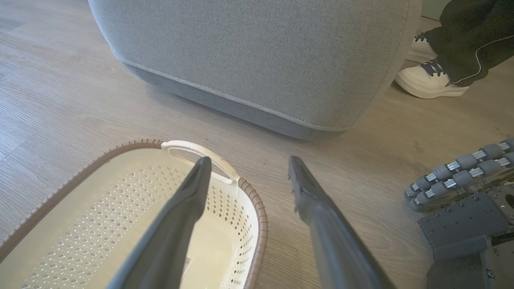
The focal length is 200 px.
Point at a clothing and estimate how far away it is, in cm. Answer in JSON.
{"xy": [472, 42], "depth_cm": 52.4}
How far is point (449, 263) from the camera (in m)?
0.275
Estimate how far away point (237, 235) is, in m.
0.314
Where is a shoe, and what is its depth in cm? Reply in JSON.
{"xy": [423, 79], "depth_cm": 61.1}
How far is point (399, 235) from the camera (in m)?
0.361
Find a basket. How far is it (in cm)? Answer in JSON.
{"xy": [65, 250], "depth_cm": 22.4}
